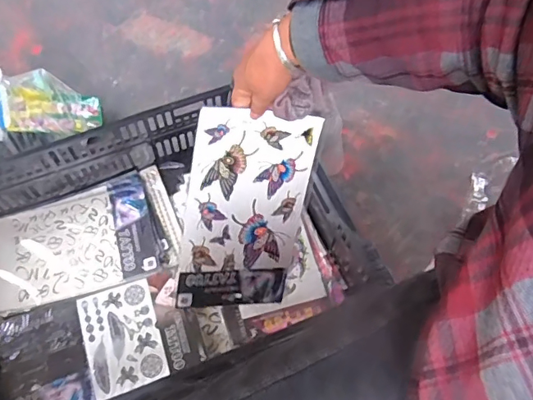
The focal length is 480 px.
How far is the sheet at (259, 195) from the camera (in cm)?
62.9
